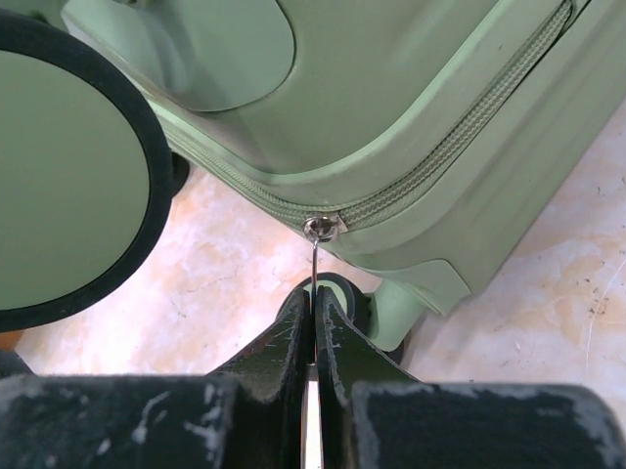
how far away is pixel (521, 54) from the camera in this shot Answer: 128 mm.
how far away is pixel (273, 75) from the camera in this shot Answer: 102 mm.
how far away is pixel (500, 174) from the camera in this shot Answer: 164 mm.
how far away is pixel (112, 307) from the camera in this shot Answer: 409 mm.
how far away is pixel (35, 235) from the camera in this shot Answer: 97 mm.
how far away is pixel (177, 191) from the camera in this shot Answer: 438 mm.
